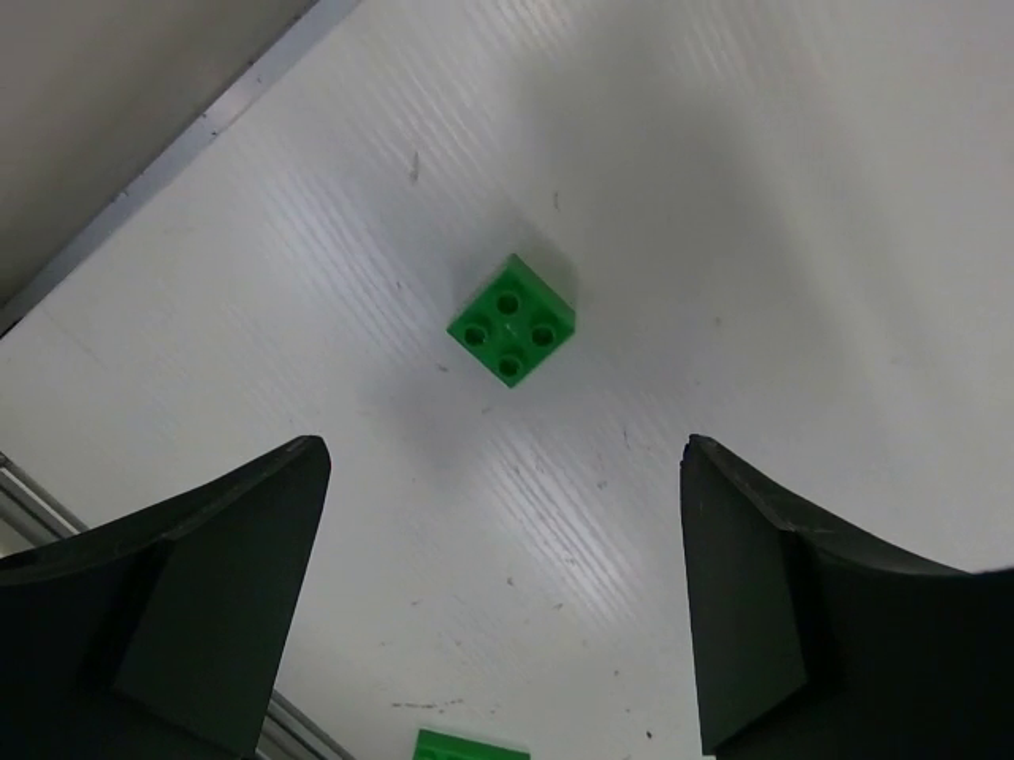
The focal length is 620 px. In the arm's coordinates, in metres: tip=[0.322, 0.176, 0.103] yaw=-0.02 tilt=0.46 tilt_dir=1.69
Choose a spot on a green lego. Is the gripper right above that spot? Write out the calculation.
Green lego: pixel (515, 320)
Where the gripper would land: (504, 353)
Error right in the image ≈ 0.004 m
Error up in the image ≈ 0.012 m
Image right, in the arm's axes = (cos(yaw), sin(yaw)) = (cos(-0.02), sin(-0.02)) = (1.000, -0.020)
Image up, in the arm's axes = (-sin(yaw), cos(yaw)) = (0.020, 1.000)
Move = error right · image right + error up · image up = 0.004 · (1.000, -0.020) + 0.012 · (0.020, 1.000) = (0.004, 0.012) m
Target = tip + move = (0.322, 0.176) + (0.004, 0.012) = (0.326, 0.188) m
Length of the move = √(0.004² + 0.012²) = 0.013 m
Lined up (within 0.02 m)? 0.013 < 0.02, so yes
